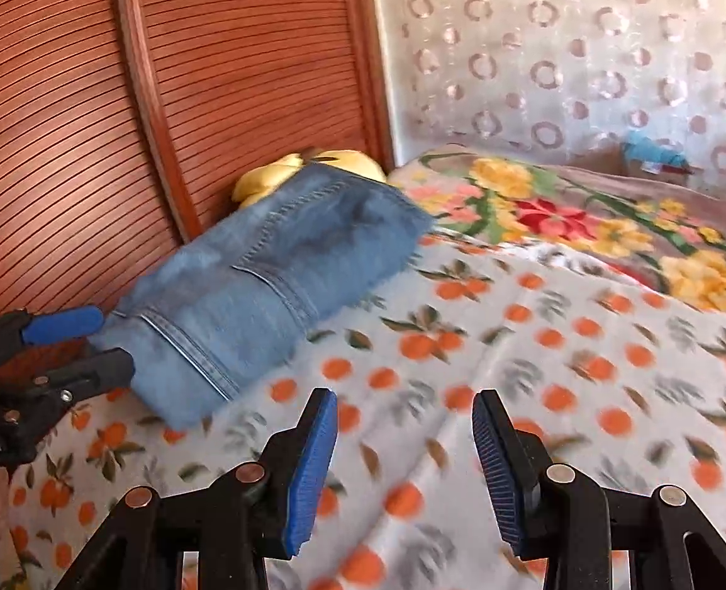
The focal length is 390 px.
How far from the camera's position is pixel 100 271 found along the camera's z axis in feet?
2.11

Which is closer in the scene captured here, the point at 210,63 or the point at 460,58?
the point at 210,63

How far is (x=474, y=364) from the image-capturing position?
0.26 metres

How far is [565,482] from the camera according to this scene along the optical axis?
0.223ft

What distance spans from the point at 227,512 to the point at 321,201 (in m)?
0.30

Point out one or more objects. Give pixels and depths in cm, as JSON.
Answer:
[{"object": "orange-print sheet", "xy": [628, 376], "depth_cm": 22.3}]

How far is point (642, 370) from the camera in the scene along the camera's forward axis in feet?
0.73

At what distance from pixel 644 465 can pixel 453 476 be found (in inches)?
4.59

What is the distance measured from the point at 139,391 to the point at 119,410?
0.10 meters

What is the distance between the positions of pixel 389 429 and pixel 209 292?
15.0 centimetres

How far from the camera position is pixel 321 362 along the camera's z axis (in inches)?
11.18

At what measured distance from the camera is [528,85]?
153.3 cm

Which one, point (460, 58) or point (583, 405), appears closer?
point (583, 405)

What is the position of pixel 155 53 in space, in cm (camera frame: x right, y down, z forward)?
(-40.8, -45.2, 56.9)

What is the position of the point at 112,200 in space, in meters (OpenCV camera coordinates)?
(-0.486, -0.180, 0.631)

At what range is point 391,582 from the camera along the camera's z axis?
15.5 cm

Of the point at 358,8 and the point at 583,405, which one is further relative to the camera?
the point at 358,8

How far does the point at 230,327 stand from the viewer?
0.25 m
